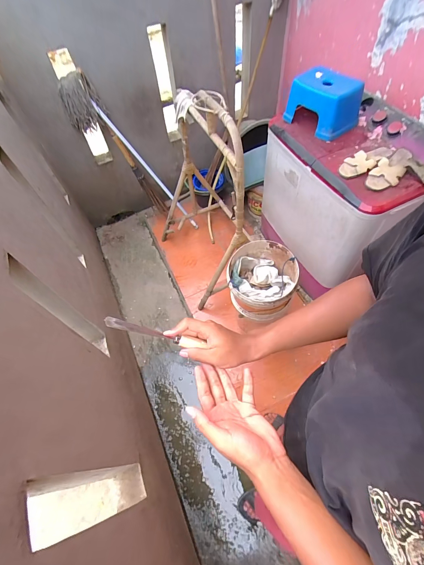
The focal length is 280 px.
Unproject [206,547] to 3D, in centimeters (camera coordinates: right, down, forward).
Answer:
(-2.1, 111.2, 117.7)

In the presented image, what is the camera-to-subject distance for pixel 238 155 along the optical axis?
0.987 metres

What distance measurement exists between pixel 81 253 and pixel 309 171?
1.136 m

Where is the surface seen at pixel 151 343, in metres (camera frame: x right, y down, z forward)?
(-0.360, 0.362, 1.666)

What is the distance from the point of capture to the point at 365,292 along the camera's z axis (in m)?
0.484

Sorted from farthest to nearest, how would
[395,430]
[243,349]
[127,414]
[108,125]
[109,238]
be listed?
[109,238], [108,125], [127,414], [243,349], [395,430]

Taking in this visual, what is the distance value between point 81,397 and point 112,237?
5.089ft

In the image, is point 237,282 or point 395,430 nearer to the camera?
point 395,430

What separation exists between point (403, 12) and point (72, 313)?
5.908ft

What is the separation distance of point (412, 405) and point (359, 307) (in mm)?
293

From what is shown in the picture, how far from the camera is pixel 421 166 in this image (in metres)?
1.032

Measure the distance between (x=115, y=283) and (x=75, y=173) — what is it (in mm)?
714

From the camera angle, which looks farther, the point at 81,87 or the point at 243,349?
the point at 81,87

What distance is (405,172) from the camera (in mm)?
1033

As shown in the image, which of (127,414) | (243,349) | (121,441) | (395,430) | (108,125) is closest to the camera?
(395,430)

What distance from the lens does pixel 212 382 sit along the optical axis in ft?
1.470

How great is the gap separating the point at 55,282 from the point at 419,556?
1003 millimetres

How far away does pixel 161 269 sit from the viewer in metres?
1.967

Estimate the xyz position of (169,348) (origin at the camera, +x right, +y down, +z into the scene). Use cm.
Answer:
(-25.3, 39.1, 166.3)

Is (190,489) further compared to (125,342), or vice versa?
(125,342)

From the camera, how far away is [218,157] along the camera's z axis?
1.794m

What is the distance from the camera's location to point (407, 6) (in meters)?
1.157

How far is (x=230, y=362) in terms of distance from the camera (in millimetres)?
470
